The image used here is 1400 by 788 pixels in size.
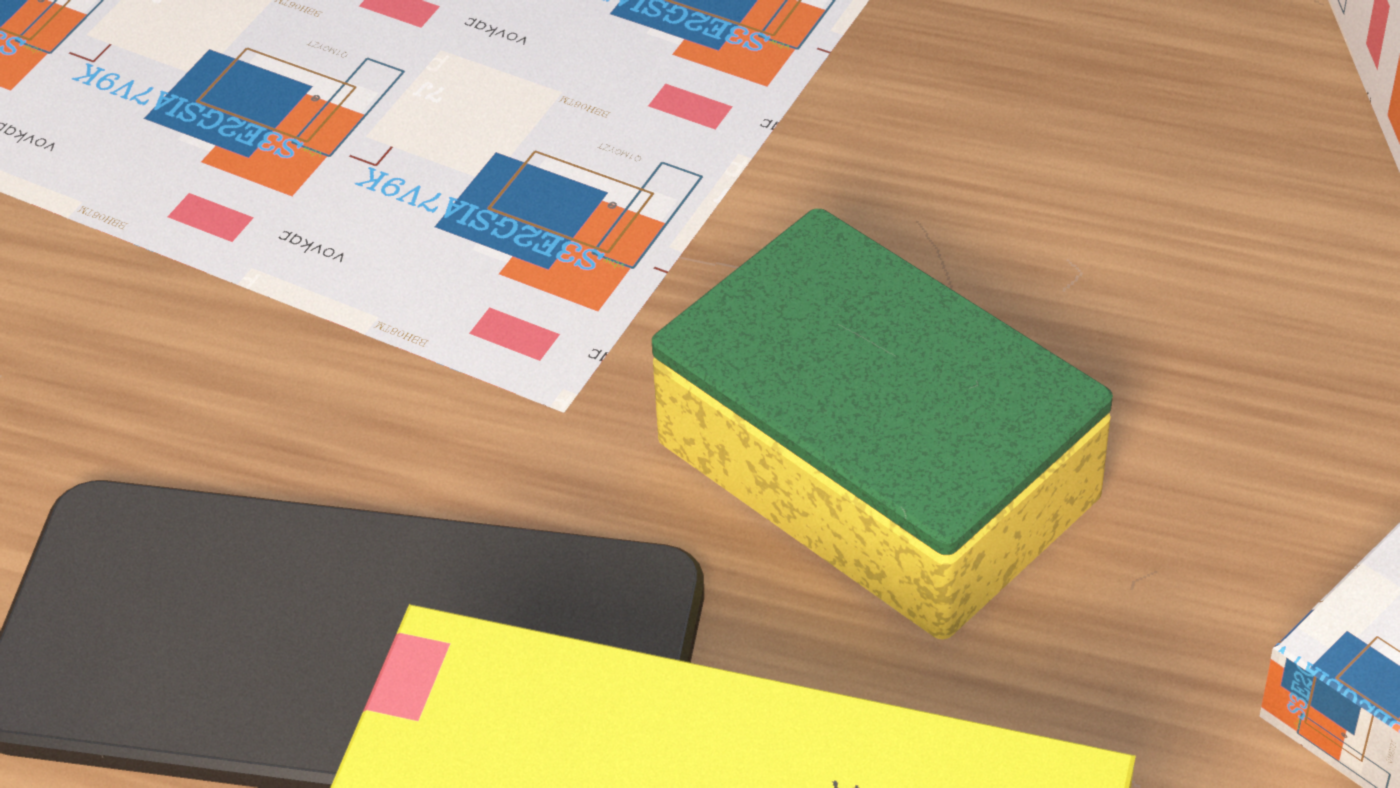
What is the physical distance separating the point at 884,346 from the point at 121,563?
17.4 cm

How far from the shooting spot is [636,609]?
2.009 ft

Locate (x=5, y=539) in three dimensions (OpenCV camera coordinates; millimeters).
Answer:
(-157, 33, 642)

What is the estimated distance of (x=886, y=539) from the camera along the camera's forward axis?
602mm

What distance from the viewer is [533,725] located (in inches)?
20.24

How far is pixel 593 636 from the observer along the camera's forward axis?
0.608m

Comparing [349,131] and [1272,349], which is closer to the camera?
[1272,349]

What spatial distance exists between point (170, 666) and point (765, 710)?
155mm

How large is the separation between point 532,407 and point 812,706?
168 mm

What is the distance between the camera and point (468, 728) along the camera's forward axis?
0.514 m

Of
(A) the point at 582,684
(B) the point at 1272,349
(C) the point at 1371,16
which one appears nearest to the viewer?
(A) the point at 582,684

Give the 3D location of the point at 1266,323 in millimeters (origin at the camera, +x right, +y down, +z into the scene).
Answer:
(134, -17, 672)

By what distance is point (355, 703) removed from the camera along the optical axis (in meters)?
0.598

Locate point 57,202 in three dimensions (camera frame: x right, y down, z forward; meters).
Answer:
(-0.161, -0.048, 0.712)

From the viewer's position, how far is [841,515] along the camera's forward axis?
610mm

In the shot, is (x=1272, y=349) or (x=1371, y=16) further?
(x=1371, y=16)

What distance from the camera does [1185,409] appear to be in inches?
25.79

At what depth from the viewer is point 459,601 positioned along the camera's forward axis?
0.615m

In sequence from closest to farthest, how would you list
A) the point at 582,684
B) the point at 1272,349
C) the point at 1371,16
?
the point at 582,684, the point at 1272,349, the point at 1371,16

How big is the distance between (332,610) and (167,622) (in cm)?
3.6

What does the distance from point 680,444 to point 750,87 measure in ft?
0.415

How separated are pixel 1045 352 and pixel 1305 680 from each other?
0.092 metres
